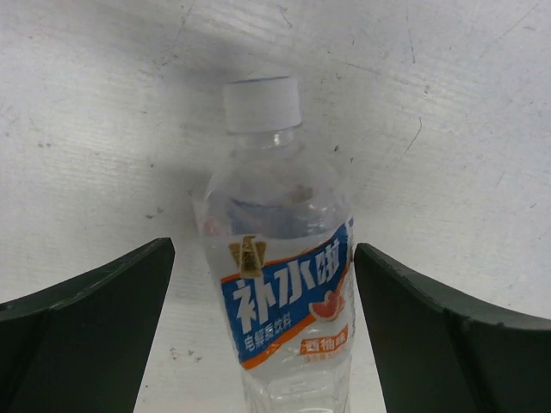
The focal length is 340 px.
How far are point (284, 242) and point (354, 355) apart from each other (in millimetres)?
158

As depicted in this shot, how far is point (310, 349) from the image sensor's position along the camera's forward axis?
0.494 feet

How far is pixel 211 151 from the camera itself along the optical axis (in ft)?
0.57

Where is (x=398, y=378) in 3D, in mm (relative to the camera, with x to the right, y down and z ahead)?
(36, 49, 98)

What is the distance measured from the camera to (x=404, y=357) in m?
0.09

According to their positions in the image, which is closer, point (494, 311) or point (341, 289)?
point (494, 311)

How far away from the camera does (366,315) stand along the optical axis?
0.13m

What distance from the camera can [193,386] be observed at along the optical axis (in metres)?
0.24

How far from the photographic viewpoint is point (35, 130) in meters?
0.16

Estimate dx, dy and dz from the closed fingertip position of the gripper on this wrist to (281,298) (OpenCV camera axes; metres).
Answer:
(0.008, 0.019, -0.010)

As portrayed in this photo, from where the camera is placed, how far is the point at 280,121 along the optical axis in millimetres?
173

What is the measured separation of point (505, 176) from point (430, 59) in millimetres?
92

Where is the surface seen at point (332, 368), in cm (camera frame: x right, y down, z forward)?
(2.8, 7.6, 16.1)

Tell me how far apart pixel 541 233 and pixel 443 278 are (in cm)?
7.3

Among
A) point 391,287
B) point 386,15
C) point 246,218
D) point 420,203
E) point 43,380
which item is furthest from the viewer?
point 420,203

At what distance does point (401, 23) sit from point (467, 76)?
4.8 cm

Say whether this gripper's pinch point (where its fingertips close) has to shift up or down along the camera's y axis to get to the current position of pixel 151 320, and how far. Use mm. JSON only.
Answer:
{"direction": "down", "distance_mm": 25}

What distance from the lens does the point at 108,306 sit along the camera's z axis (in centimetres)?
9.4

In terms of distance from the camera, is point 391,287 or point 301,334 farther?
point 301,334

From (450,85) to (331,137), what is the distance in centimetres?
6.9

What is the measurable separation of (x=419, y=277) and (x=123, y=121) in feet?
0.48

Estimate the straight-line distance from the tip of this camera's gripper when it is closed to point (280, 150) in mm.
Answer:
56

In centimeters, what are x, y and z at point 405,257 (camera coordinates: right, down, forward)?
(8.6, 3.1, 22.0)

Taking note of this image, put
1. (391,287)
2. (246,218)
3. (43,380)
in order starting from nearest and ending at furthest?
(43,380) < (391,287) < (246,218)

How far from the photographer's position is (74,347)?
0.08 metres

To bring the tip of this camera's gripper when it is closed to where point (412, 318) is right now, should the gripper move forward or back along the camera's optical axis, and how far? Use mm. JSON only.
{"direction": "back", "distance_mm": 61}

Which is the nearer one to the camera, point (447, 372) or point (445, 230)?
point (447, 372)
